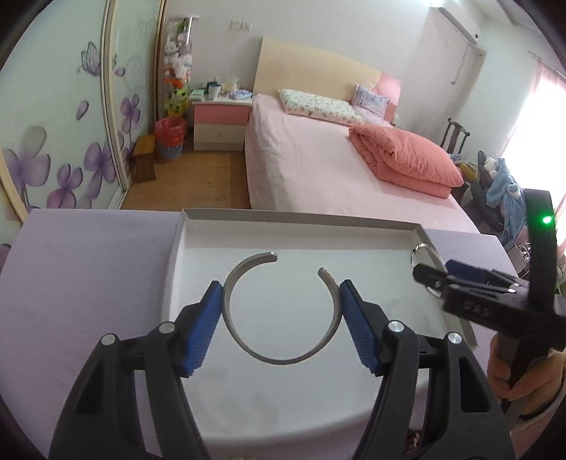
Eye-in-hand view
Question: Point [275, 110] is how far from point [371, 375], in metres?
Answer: 1.614m.

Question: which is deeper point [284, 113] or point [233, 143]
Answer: Point [233, 143].

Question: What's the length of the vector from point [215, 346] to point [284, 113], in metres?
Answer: 1.550m.

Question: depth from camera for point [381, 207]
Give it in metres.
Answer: 0.910m.

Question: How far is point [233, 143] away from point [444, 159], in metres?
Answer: 1.596m.

